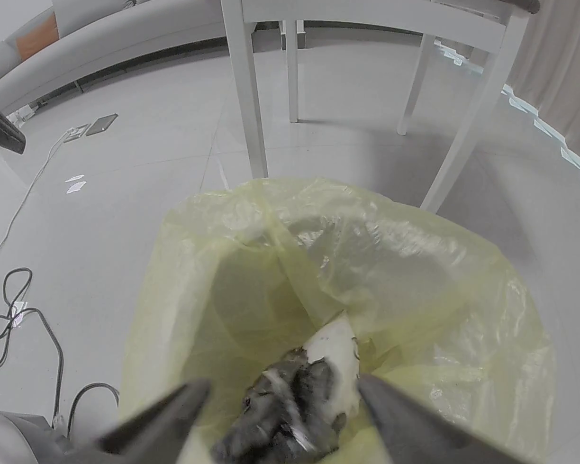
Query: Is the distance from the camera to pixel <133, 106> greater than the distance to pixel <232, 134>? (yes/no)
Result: Yes
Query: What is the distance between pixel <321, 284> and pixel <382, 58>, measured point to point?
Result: 1.500 m
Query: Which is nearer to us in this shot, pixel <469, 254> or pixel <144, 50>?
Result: Pixel <469, 254>
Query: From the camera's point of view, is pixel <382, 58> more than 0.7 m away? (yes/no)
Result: Yes
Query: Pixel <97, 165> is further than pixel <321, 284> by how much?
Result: 0.486 m
